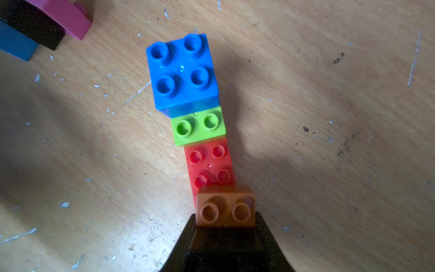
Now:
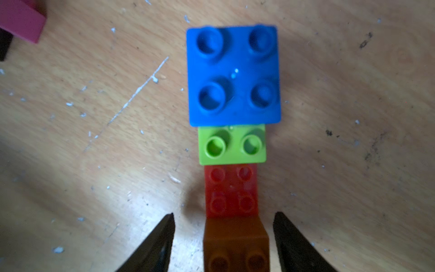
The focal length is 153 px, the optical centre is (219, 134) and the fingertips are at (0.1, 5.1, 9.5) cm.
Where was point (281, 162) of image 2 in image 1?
[263, 150]
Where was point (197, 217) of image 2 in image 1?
[186, 190]
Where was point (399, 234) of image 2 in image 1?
[370, 229]
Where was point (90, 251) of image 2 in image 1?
[90, 209]
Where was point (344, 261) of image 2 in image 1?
[317, 248]
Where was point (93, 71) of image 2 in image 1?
[119, 63]
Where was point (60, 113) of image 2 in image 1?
[88, 92]
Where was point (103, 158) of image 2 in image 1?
[115, 130]
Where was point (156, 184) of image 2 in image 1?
[155, 157]
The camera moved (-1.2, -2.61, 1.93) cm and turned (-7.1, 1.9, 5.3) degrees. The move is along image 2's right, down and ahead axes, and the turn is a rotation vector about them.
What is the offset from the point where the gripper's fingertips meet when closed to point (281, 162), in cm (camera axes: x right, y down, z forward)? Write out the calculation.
Same point in image 1: (263, 150)
Lens distortion: small
Corrected for the turn = (263, 150) rotated by (7.1, -1.9, -5.3) degrees = (258, 127)
Disparity in y = 127 - 162 = -35 px
Pixels from centre = 127 - 134 = -7 px
Depth = (focal length * move down - pixels from centre * move ahead) / disparity = (153 * (-2.61) - (-7) * 1.93) / (-35) = (-399.33 - (-13.51)) / (-35) = -385.82 / (-35) = 11.0 cm
Right of the camera = (x - centre x) * depth / focal length = (281 - 219) * 11.0 / 153 = 4.5 cm
Down from the camera = (y - centre y) * depth / focal length = (162 - 134) * 11.0 / 153 = 2.0 cm
Offset = (right, down, depth) - fingertips = (4.5, 2.0, 11.0) - (0.1, 5.1, 9.5) = (4.4, -3.1, 1.5) cm
If I closed now, would that point be between the fingertips? no
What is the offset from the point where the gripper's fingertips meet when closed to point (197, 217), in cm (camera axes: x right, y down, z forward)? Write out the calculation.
Same point in image 1: (186, 190)
Lens distortion: small
Corrected for the turn = (186, 190) rotated by (7.1, -1.9, -5.3) degrees = (186, 173)
Disparity in y = 173 - 217 = -44 px
Pixels from centre = 173 - 134 = 39 px
Depth = (focal length * move down - pixels from centre * move ahead) / disparity = (153 * (-2.61) - 39 * 1.93) / (-44) = (-399.33 - 75.27) / (-44) = -474.6 / (-44) = 10.8 cm
Right of the camera: about -1.5 cm
Down from the camera: about 5.4 cm
Offset = (right, down, depth) - fingertips = (-1.5, 5.4, 10.8) - (0.1, 5.1, 9.5) = (-1.6, 0.3, 1.3) cm
If I closed now, would that point be between the fingertips? maybe
